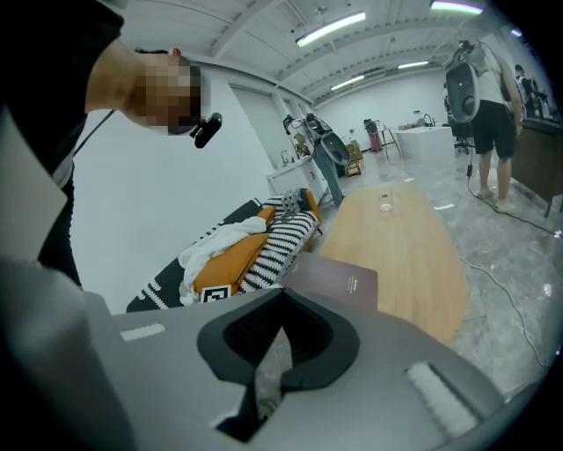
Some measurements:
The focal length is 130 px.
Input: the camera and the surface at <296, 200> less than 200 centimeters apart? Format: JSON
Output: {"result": true}
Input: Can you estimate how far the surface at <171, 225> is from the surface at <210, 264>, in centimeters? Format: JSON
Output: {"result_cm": 44.8}
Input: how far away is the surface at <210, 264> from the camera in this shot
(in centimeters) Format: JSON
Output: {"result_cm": 76.1}
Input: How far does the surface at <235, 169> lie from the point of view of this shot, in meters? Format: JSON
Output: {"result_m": 1.350}
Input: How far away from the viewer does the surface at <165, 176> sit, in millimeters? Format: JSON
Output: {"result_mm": 804}
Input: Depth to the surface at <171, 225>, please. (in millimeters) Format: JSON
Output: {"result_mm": 817}
